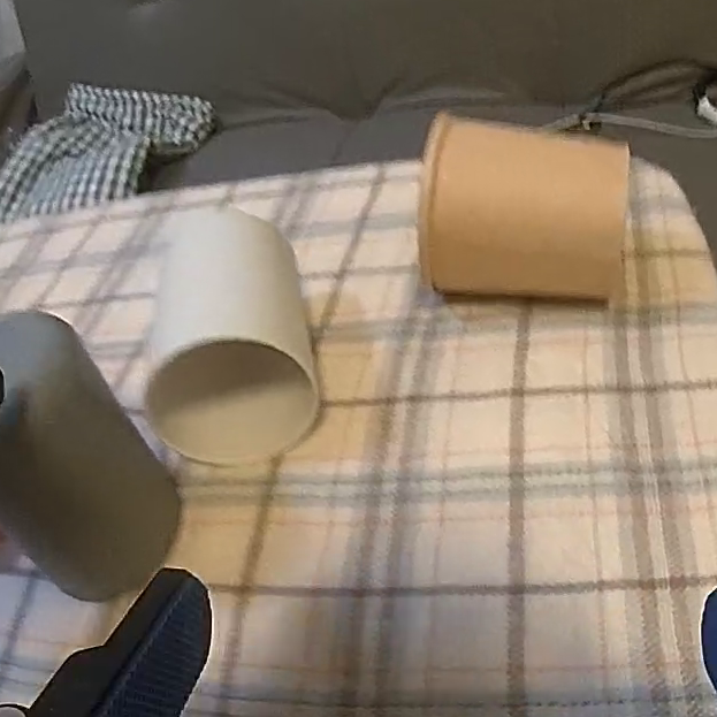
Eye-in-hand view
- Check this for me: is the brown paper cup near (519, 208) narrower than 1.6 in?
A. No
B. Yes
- A
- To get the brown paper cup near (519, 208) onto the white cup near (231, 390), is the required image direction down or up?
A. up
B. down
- B
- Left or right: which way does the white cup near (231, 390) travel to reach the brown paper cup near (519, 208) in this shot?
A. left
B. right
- B
